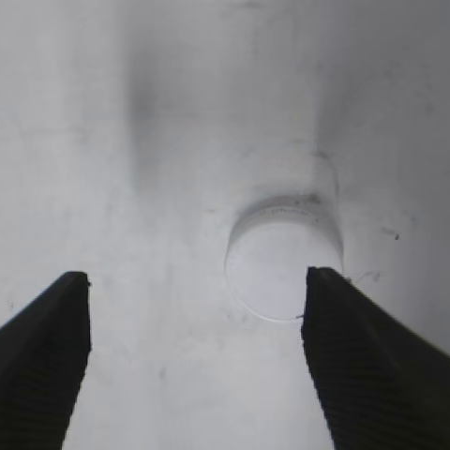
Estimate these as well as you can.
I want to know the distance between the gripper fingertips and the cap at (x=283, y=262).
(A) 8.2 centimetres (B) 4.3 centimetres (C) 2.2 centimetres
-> B
